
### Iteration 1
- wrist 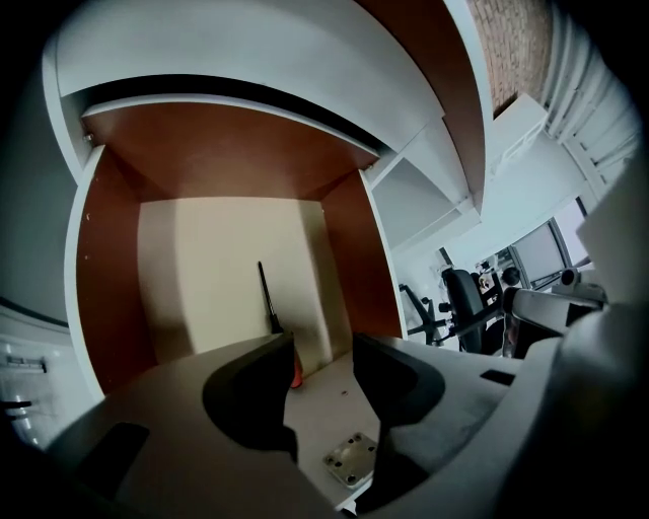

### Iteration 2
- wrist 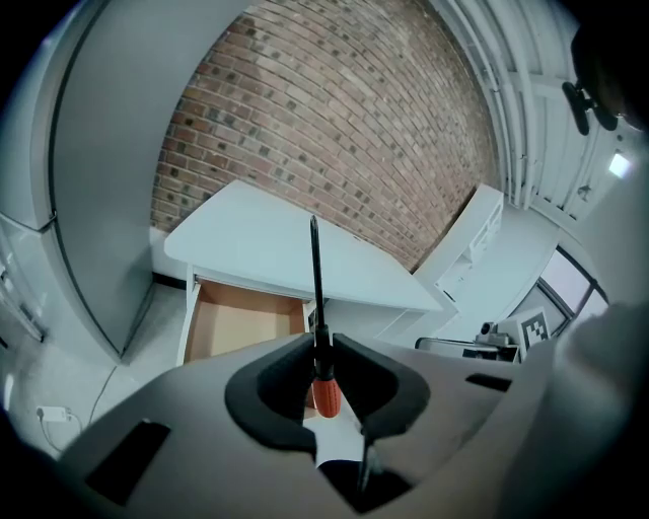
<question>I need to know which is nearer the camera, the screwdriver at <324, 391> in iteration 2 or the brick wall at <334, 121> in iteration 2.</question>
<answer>That's the screwdriver.</answer>
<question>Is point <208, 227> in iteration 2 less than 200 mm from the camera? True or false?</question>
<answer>False.</answer>
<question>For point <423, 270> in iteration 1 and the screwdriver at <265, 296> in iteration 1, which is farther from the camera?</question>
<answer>Point <423, 270> in iteration 1 is more distant.</answer>
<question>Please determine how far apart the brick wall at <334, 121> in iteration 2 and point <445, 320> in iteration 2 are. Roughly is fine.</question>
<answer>Roughly 1705 mm.</answer>
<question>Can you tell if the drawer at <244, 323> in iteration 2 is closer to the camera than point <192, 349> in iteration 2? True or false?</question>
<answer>False.</answer>
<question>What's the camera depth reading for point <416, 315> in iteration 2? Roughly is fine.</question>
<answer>It's 863 mm away.</answer>
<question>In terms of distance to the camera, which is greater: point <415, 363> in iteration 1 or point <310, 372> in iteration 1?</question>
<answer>The more distant is point <310, 372> in iteration 1.</answer>
